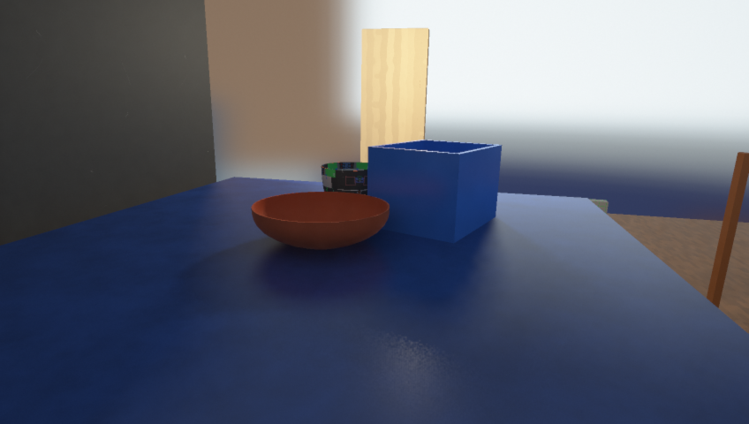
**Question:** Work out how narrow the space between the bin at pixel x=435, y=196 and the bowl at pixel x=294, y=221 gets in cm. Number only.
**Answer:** 1.0

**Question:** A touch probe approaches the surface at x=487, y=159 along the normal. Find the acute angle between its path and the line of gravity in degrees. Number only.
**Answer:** 90

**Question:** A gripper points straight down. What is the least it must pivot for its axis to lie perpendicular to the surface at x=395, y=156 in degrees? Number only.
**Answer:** 90

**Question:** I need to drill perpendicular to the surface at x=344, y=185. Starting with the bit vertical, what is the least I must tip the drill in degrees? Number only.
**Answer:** 84

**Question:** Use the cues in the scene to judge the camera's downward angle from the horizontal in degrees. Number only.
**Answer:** 14

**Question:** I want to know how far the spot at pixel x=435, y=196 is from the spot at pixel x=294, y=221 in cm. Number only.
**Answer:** 23.7

